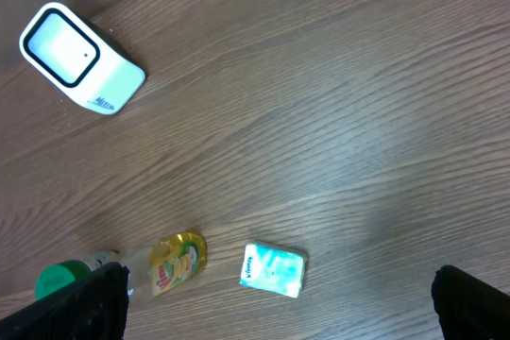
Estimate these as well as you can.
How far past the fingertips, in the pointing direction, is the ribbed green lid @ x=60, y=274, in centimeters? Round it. 21 cm
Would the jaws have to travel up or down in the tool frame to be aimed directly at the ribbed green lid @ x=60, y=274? down
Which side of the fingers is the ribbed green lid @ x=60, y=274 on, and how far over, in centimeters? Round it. left: 28 cm
